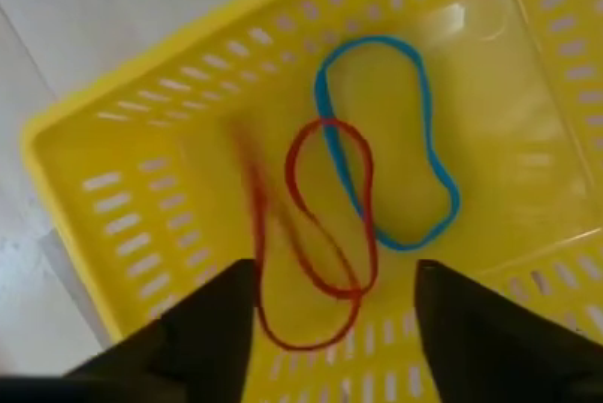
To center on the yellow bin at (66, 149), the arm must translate left.
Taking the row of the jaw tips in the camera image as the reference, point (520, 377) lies below it.
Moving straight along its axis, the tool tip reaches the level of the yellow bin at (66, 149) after 3.4 centimeters.
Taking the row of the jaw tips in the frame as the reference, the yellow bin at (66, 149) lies above it.
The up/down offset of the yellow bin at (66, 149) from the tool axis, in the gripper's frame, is 2.1 centimeters up.
